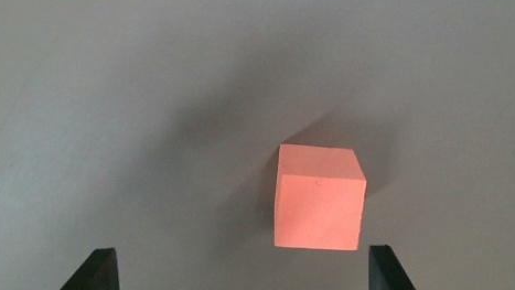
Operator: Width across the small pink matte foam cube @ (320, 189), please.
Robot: 0.064 m
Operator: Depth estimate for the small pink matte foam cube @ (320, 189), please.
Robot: 0.313 m
